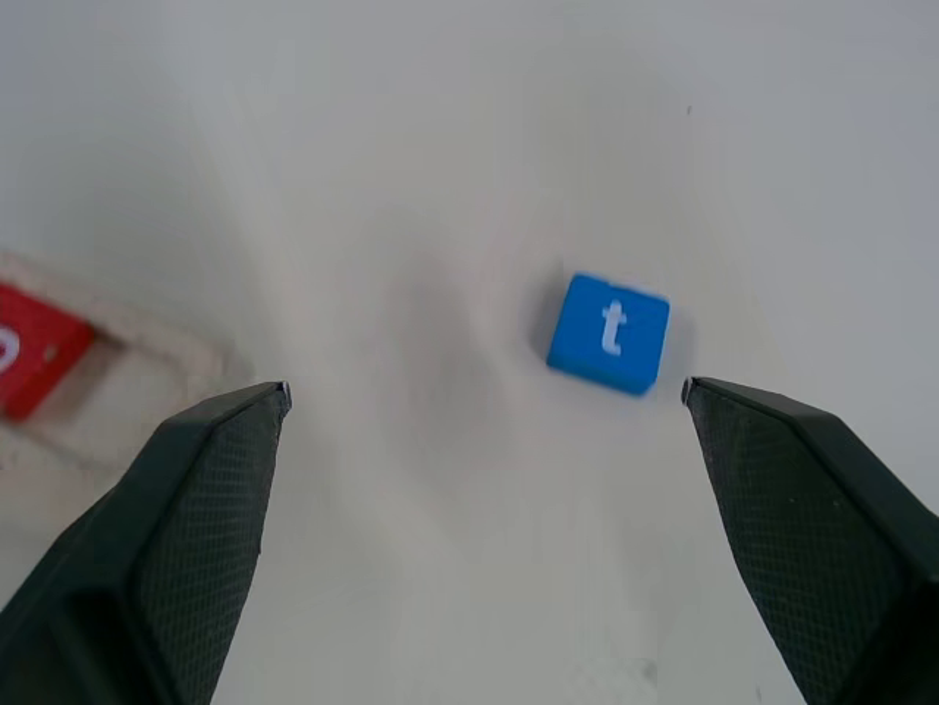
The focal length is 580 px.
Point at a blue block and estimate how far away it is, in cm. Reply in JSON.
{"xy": [608, 341], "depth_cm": 17.1}
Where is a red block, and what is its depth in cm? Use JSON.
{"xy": [44, 338], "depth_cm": 17.1}
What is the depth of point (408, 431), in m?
0.172
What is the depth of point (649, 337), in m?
0.170
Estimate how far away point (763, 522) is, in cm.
7.9
